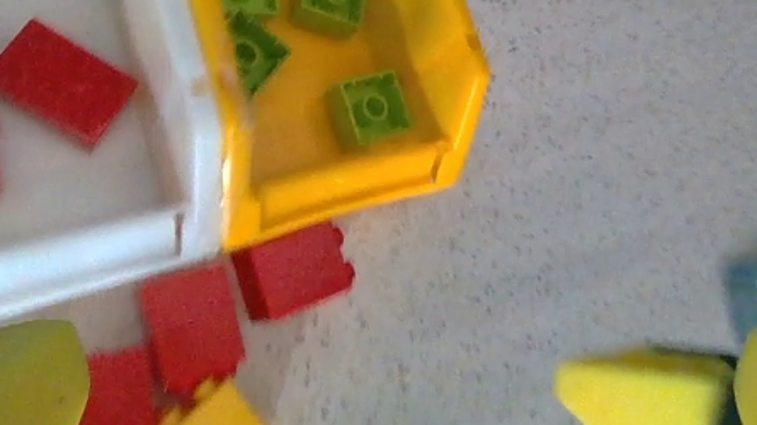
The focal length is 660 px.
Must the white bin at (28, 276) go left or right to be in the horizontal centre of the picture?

Right

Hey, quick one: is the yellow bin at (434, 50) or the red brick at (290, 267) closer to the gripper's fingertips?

The red brick

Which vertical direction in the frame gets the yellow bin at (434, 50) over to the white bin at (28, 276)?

Down

